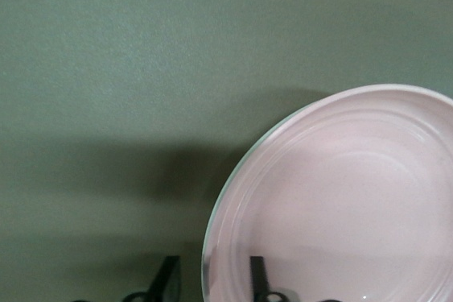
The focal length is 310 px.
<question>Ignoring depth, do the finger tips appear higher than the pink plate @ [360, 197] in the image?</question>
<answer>No.</answer>
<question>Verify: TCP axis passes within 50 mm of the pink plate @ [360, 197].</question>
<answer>no</answer>
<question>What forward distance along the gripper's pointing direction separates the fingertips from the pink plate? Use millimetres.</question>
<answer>39 mm forward.</answer>
